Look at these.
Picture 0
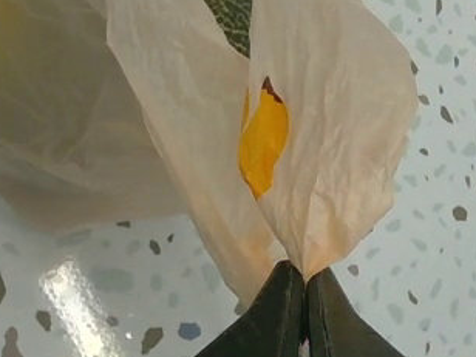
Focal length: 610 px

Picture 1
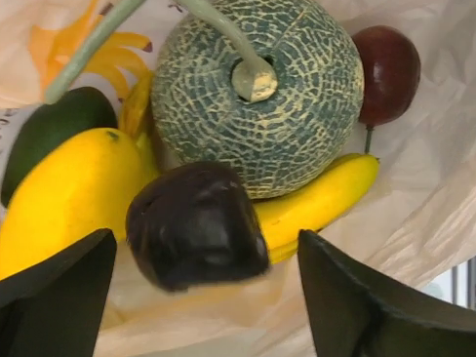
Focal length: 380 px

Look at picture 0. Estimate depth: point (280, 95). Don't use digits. one hundred fifty-nine millimetres
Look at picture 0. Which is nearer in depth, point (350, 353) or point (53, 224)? point (350, 353)
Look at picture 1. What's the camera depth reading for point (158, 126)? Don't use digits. two hundred three millimetres
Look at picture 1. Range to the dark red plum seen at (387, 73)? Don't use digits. two hundred thirty-six millimetres
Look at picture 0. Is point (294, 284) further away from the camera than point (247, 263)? no
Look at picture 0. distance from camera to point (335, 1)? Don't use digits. one hundred seventy-four millimetres
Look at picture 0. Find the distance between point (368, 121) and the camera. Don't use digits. one hundred fifty-four millimetres
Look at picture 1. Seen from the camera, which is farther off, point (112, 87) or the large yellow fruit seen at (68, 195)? point (112, 87)
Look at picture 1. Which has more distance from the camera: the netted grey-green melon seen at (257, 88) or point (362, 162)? point (362, 162)
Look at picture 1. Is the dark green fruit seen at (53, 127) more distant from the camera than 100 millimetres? yes
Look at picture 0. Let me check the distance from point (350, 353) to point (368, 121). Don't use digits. seventy-eight millimetres
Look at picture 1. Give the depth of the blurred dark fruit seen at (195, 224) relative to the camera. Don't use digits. one hundred eighteen millimetres
